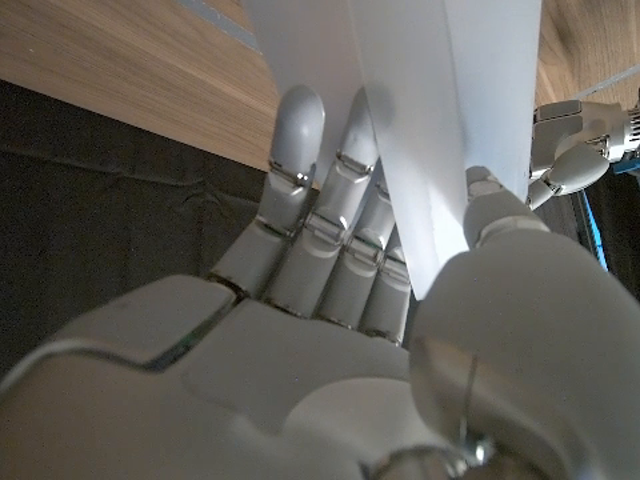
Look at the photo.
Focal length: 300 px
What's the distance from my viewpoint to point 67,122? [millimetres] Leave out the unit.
502

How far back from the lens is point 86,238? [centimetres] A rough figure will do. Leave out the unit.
48

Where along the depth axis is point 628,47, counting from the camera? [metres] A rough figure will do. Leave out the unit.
0.37

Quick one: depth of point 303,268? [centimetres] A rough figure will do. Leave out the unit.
10

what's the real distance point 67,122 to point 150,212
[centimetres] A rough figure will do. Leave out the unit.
15

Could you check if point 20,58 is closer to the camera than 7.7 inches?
no

